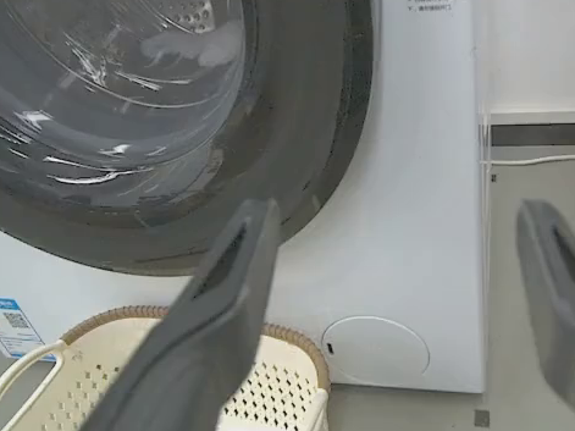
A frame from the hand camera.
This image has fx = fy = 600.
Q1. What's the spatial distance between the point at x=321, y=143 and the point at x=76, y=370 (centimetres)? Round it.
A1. 40 cm

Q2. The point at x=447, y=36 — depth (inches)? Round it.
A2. 15 in

